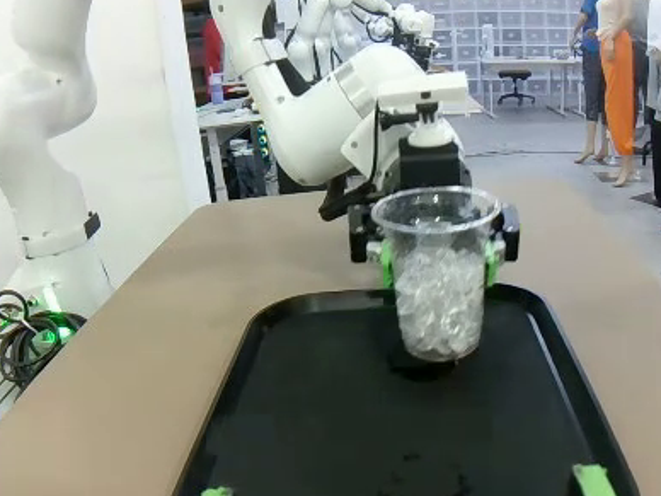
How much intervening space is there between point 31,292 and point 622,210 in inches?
130.27

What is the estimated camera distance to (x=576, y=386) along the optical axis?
38.3cm

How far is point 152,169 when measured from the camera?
6.376 ft

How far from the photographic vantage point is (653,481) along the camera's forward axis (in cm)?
29.3

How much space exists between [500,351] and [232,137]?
331.1 cm

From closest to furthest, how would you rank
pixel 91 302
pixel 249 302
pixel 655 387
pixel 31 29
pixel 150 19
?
1. pixel 655 387
2. pixel 249 302
3. pixel 31 29
4. pixel 91 302
5. pixel 150 19

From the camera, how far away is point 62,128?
82.3 centimetres

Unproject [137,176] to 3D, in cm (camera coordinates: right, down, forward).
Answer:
(-62.6, -23.8, 194.6)

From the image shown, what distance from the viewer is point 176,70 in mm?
1931

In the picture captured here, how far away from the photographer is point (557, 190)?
0.831 m

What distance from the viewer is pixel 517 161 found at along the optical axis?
14.608ft

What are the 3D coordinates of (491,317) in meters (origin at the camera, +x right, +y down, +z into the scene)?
(0.134, 0.057, 0.502)

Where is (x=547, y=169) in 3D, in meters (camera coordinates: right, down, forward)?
(1.524, -0.570, 4.184)

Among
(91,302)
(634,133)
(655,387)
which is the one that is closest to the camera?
(655,387)

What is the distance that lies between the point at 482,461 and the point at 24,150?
0.685m

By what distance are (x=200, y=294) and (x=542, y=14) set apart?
5727 millimetres

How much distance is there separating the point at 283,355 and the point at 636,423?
274 millimetres

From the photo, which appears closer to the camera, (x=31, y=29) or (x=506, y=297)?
(x=506, y=297)

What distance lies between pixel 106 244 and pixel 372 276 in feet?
5.268

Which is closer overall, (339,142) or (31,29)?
(339,142)

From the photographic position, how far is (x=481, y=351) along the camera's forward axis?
453mm

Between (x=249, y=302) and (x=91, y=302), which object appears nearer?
(x=249, y=302)

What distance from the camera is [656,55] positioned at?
2.925 m
